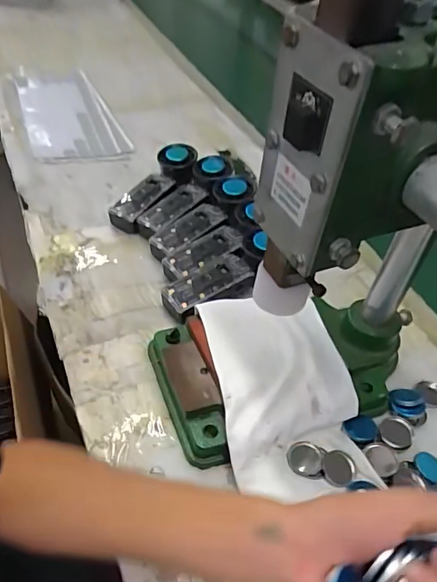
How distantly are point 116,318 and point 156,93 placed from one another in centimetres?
68.1

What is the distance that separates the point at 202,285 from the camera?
53.1 centimetres

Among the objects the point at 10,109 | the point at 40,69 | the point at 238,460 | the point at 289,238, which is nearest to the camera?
the point at 289,238

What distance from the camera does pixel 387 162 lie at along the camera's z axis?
263mm

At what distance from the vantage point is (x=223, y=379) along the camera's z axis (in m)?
0.404

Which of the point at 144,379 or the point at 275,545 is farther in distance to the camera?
the point at 144,379

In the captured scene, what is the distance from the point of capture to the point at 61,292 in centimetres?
54.1

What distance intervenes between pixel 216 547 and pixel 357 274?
1.474 feet

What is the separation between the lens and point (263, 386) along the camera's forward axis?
0.405m

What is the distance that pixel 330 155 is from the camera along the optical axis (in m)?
0.264

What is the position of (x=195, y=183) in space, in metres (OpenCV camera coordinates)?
(-0.034, -0.142, 0.674)

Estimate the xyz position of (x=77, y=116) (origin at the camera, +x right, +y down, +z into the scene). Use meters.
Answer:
(-0.261, -0.306, 0.889)

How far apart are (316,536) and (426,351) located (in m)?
0.349

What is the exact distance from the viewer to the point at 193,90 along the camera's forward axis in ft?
3.249

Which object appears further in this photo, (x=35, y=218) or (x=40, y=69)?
(x=40, y=69)

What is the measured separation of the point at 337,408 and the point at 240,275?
20.0 centimetres

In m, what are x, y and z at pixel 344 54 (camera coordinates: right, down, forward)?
(0.056, -0.103, 0.232)

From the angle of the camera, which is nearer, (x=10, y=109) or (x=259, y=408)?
(x=259, y=408)

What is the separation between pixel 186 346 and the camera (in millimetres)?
457

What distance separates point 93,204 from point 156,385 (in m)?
0.356

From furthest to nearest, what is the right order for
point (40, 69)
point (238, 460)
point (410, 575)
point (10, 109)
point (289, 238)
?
1. point (40, 69)
2. point (10, 109)
3. point (238, 460)
4. point (289, 238)
5. point (410, 575)

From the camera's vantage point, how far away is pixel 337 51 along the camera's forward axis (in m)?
0.237

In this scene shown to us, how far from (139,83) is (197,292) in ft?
2.274
